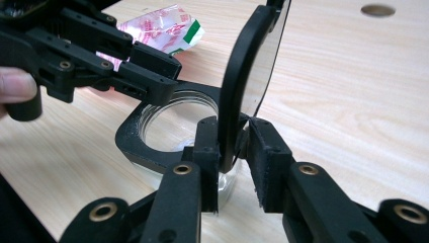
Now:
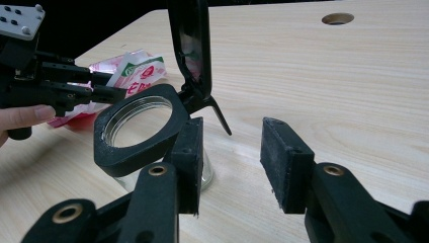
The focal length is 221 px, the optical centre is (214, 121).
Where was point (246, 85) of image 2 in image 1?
[285, 68]
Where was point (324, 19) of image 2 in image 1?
[363, 9]
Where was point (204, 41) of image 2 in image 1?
moved
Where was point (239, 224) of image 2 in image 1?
hidden
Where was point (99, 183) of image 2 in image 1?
hidden
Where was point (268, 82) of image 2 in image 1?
[308, 68]
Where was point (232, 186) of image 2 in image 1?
hidden
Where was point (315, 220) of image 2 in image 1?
on the gripper
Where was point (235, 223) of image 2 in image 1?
hidden
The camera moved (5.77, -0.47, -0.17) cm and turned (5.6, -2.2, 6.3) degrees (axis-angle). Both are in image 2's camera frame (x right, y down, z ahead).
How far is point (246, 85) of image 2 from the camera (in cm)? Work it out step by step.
In image 1: (285, 68)
Lens distortion: small
With the camera's turn undone = (285, 68) rotated by (-5.6, 2.2, -6.3) degrees = (288, 82)
Disparity in x = 288 - 246 = 42 px
Pixels from centre = 288 - 214 = 74 px
Depth = (focal length · move right - pixels from centre · move ahead) / disparity = (221 · 5.77 - 74 · (-0.17)) / 42 = (1275.17 - (-12.58)) / 42 = 1287.75 / 42 = 30.7 cm
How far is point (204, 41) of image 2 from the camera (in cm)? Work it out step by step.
In image 1: it moved, so can't triangulate
Depth by eye ≈ 12.3 cm
